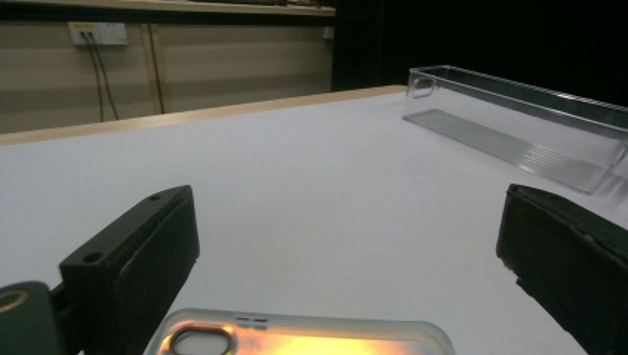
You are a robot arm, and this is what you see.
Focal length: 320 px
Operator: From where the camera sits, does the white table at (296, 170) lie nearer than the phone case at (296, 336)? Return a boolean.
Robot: false
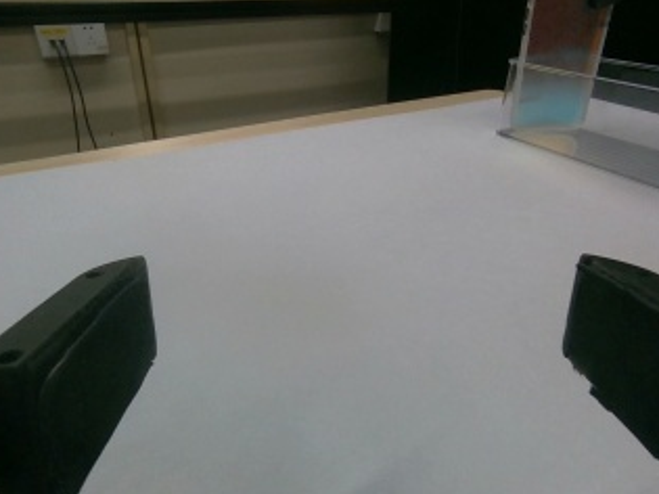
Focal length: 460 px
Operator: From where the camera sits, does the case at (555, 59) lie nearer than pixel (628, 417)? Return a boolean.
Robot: false
